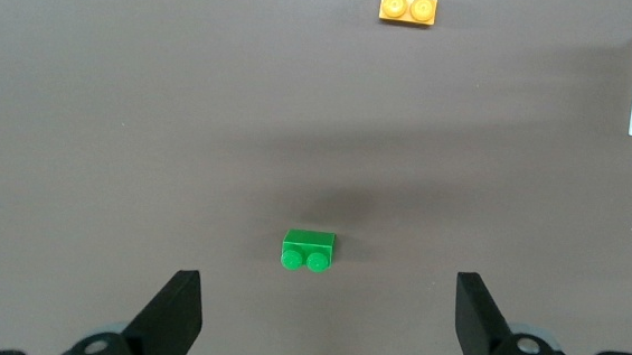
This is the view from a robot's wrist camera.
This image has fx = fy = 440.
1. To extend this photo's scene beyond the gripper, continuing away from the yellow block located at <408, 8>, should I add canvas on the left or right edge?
left
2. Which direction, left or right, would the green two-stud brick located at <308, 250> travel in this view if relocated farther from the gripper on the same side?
left
